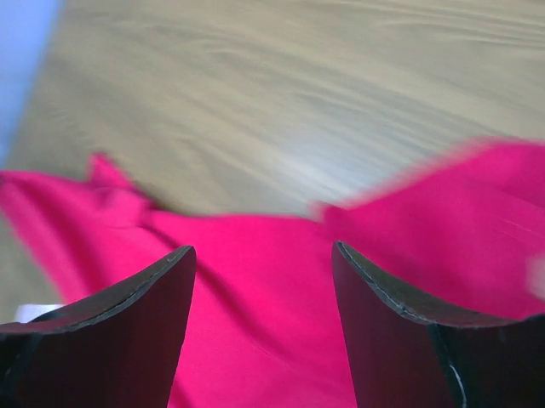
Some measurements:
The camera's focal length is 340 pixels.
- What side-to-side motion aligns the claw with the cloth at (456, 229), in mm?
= 122 right
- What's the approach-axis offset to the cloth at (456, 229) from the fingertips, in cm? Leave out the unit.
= 4.4
